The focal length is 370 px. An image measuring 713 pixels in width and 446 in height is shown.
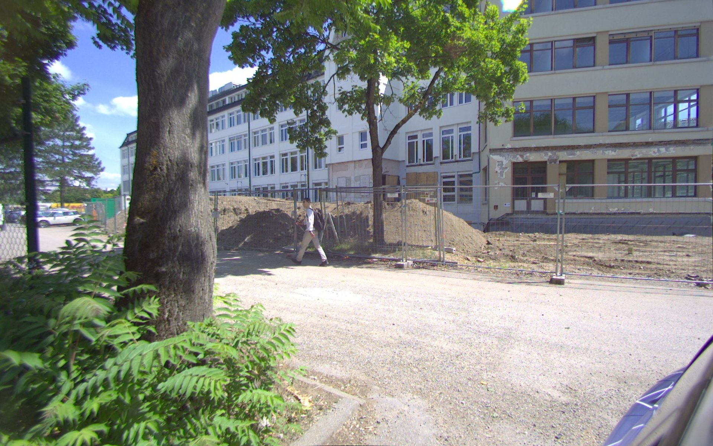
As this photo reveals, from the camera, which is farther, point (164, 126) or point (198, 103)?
point (198, 103)

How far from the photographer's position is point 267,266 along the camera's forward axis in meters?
9.44

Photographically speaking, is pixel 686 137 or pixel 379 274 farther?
pixel 686 137

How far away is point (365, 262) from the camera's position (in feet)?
32.4

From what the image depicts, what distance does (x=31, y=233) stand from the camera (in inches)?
101

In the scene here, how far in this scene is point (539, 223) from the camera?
25.2 meters

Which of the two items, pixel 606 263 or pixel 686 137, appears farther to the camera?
pixel 686 137

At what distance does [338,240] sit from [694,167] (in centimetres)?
2505

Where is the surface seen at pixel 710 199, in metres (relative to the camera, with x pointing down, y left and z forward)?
(-1.13, -22.30, 22.92)

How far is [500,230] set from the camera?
21361 millimetres

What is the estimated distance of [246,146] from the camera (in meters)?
56.2

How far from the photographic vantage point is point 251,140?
54833 mm

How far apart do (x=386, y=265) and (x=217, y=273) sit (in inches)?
160

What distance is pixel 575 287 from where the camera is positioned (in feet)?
23.4

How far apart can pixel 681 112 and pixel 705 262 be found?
19.2 m

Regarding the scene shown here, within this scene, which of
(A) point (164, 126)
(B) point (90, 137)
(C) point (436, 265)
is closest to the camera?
(A) point (164, 126)

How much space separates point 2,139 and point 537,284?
8.08 metres

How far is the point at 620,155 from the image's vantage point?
24.2 metres

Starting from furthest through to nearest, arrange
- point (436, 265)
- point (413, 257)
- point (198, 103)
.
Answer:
point (413, 257), point (436, 265), point (198, 103)

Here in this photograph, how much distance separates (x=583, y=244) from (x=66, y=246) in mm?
16188

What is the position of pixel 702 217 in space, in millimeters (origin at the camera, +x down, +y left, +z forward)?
(-42, -21941, 23059)

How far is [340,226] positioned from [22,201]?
40.8ft

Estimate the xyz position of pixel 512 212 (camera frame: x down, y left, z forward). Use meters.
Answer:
(-0.39, -11.16, 25.66)
